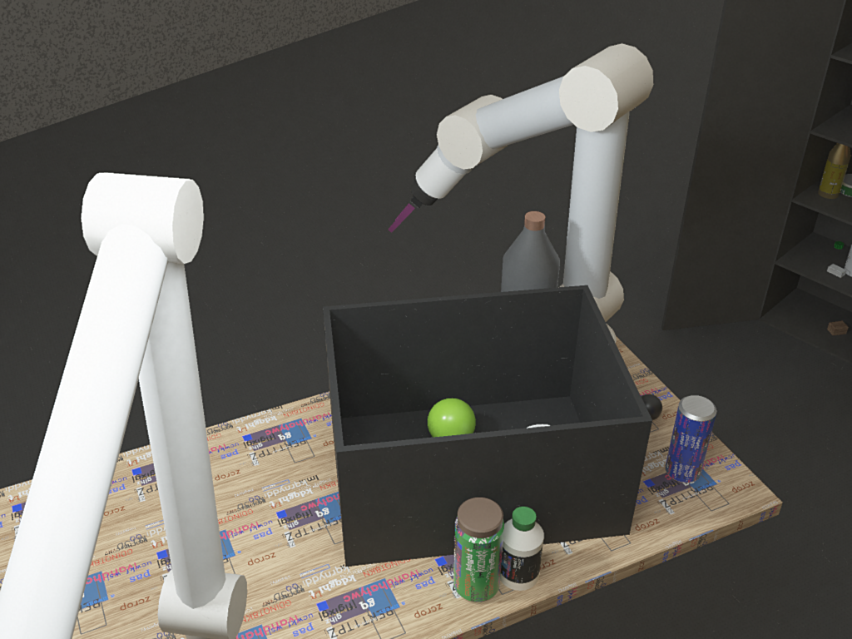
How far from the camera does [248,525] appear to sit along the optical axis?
1355mm

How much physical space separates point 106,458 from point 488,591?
672 mm

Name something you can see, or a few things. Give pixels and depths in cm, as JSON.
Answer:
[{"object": "bottle", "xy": [522, 550], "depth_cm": 121.9}, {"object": "can", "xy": [690, 438], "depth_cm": 136.4}]

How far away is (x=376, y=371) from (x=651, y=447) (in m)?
0.441

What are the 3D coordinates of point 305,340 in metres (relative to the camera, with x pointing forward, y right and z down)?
(2.907, -0.366, 0.065)

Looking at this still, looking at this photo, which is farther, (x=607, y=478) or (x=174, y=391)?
(x=607, y=478)

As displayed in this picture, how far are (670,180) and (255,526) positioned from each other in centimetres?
276.0

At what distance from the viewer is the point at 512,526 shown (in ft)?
4.024

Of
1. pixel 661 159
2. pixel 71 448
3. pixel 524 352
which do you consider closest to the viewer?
pixel 71 448

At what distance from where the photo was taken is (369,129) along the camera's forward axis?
13.265ft

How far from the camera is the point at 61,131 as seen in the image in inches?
158.18

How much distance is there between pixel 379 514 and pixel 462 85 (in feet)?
11.279

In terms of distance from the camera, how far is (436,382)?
1.509 meters

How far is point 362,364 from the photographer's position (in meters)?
1.465

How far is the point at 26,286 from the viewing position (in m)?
3.128

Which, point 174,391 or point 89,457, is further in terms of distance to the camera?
point 174,391

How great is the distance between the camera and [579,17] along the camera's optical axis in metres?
5.100

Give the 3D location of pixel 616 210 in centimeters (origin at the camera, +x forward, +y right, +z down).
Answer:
(147.9, 29.4, -16.9)
